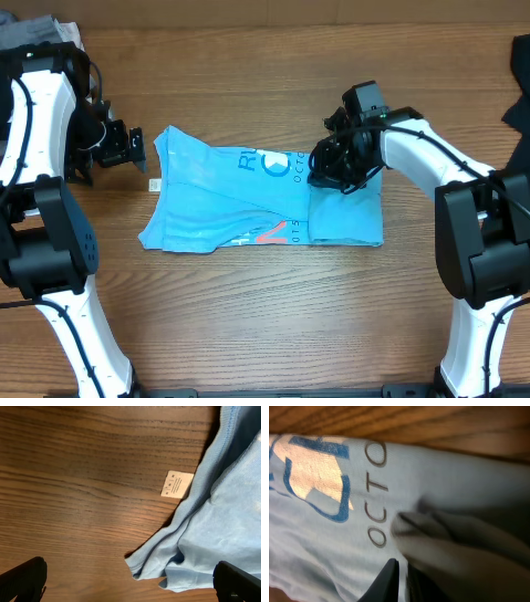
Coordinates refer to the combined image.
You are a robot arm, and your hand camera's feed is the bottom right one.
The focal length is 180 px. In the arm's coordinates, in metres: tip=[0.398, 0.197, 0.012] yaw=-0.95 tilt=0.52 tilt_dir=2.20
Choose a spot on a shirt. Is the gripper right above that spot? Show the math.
Shirt: at (312, 519)
Where the gripper would land: (409, 559)
Offset right in the image ≈ -0.094 m
Offset up in the image ≈ -0.004 m
Image right, in the arm's axes = (cos(yaw), sin(yaw)) = (cos(-0.95), sin(-0.95)) = (0.582, -0.813)
Image up, in the arm's axes = (-sin(yaw), cos(yaw)) = (0.813, 0.582)
Move = offset right × image right + offset up × image up = -0.094 × (0.582, -0.813) + (-0.004) × (0.813, 0.582) = (-0.058, 0.074) m
Goal = tip + move = (0.398, 0.197) + (-0.058, 0.074) = (0.340, 0.271) m
Distance to move = √((-0.058)² + 0.074²) = 0.094 m
Lined up (within 0.02 m)? 0.094 ≥ 0.02, so no
